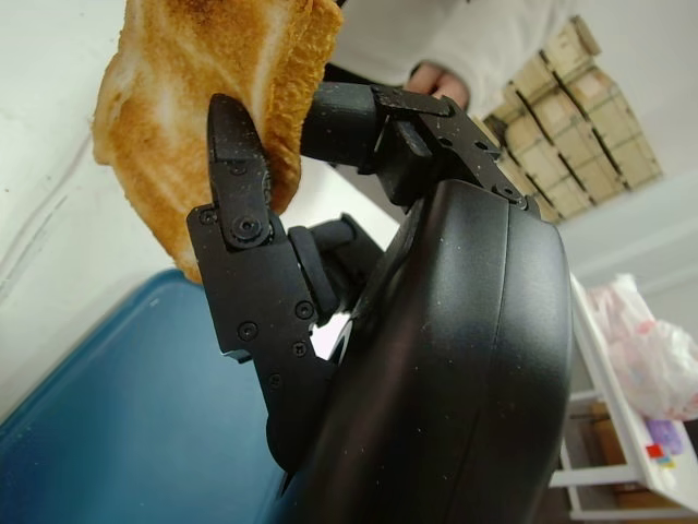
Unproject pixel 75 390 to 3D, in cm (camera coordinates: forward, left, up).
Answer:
(21.7, 17.5, -9.0)

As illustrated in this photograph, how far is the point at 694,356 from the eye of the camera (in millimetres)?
1047

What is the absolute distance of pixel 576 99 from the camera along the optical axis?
7.544 ft

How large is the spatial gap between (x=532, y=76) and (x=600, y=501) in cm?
267.0

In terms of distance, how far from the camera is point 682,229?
8.262ft

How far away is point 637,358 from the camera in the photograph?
1142 millimetres

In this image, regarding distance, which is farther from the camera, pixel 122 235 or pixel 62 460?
pixel 122 235

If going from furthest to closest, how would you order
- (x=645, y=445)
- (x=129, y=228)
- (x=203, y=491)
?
(x=645, y=445)
(x=129, y=228)
(x=203, y=491)

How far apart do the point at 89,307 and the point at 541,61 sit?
2.982 metres

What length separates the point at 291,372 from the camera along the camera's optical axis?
0.066 metres

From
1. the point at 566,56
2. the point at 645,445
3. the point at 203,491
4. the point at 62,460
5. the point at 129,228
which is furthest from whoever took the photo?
the point at 566,56

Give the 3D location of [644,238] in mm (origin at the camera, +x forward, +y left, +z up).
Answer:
(2660, -2535, 147)

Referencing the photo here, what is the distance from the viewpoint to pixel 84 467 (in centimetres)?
20.3

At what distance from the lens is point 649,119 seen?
2.324 meters

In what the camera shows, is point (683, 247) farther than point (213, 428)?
Yes

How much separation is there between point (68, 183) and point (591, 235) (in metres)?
3.524

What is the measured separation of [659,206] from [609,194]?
0.406 meters

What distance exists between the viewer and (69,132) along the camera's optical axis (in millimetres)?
277

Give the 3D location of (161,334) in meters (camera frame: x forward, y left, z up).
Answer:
(0.262, 0.140, -0.063)

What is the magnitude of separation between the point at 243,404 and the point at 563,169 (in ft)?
9.819

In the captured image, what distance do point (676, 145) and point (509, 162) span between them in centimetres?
116.2

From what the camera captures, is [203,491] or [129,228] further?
[129,228]

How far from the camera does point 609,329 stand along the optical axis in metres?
1.268
